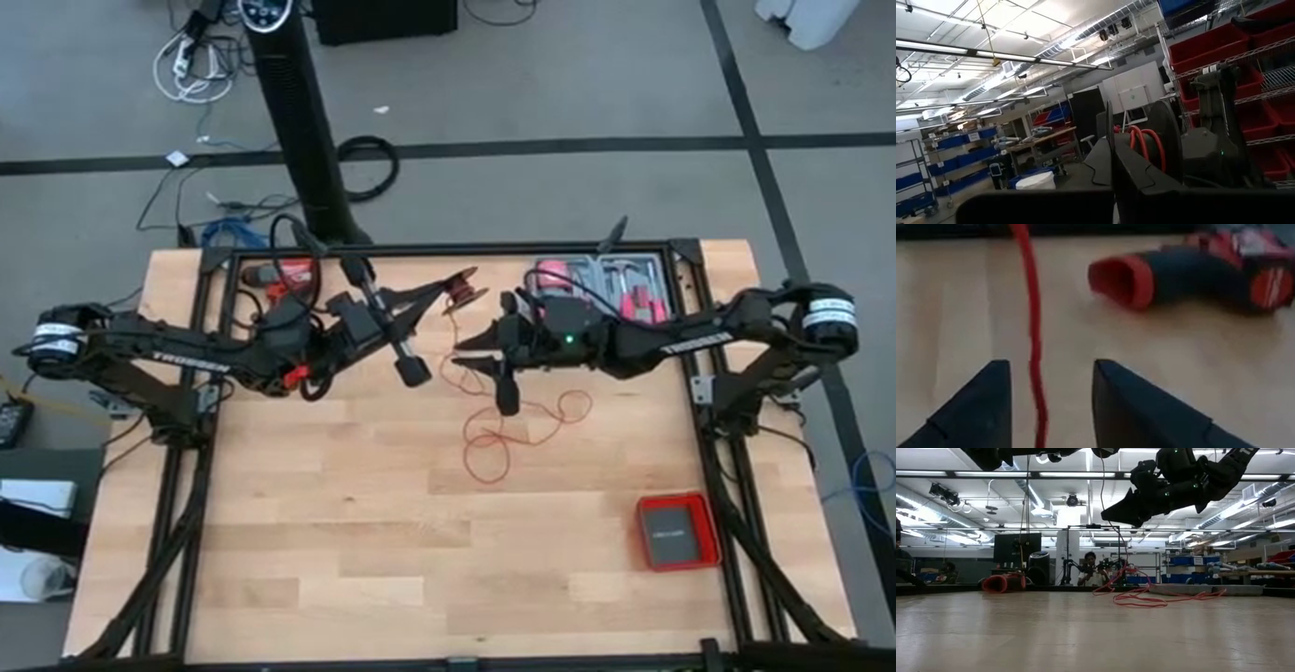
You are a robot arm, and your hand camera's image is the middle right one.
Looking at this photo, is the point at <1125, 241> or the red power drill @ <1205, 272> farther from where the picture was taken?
point at <1125, 241>
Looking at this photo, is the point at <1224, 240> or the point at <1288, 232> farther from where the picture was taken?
point at <1288, 232>
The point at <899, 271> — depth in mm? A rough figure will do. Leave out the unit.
458
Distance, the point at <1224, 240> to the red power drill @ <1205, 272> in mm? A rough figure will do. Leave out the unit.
43
